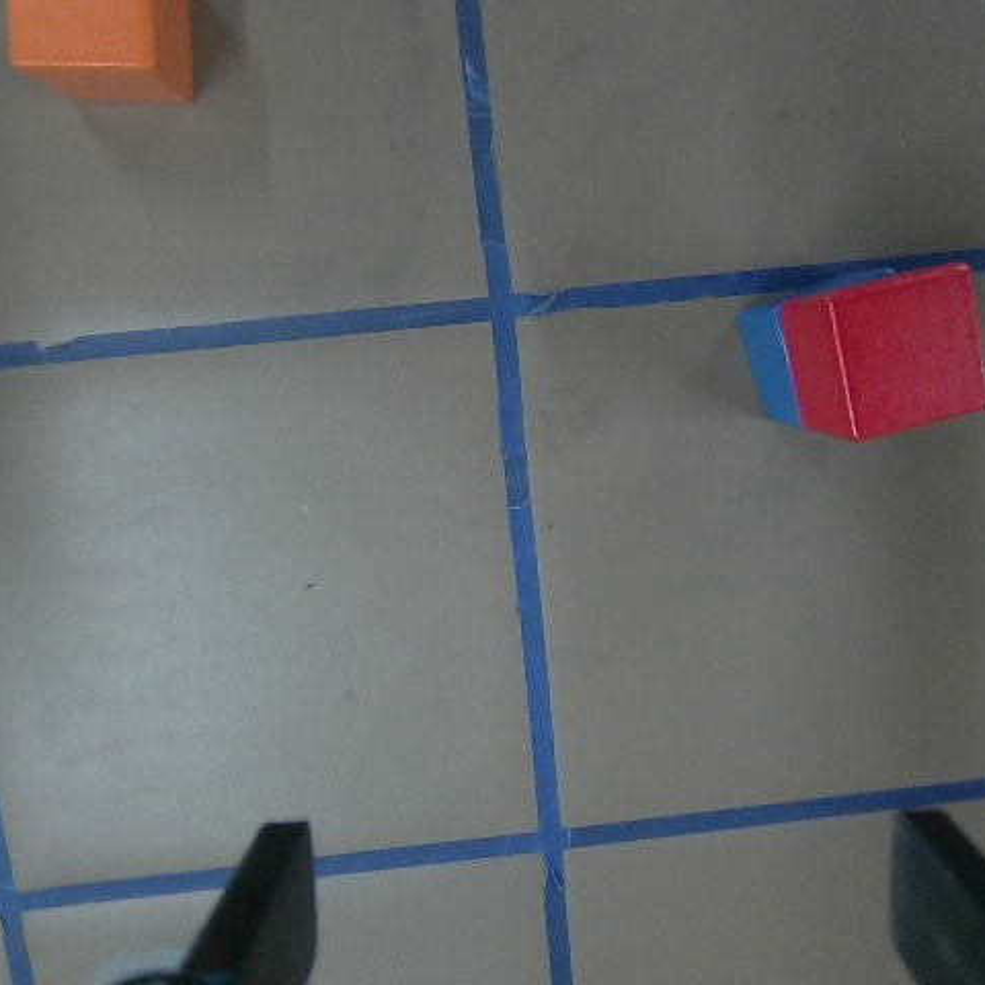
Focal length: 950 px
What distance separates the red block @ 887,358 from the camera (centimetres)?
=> 31.0
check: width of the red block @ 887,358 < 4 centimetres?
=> nope
